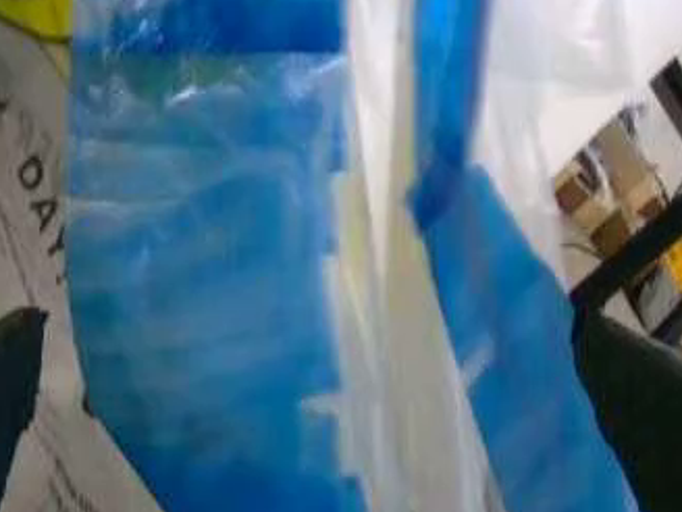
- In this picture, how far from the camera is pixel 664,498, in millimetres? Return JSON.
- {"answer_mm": 105}
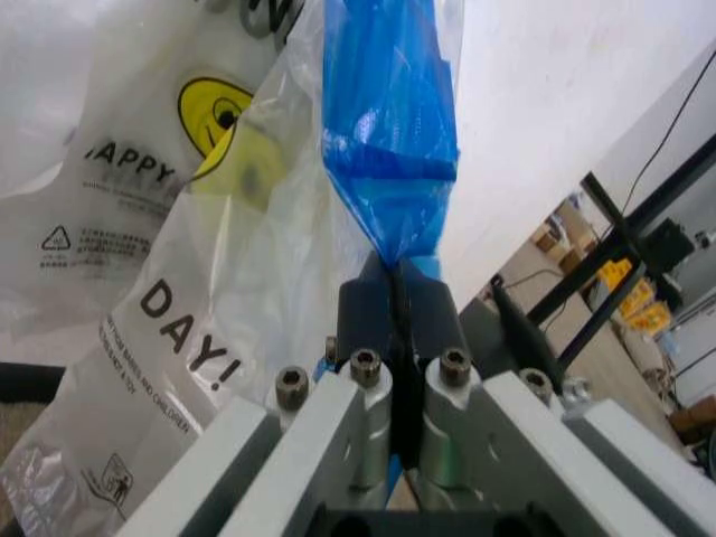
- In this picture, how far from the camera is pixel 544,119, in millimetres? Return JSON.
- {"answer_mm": 481}
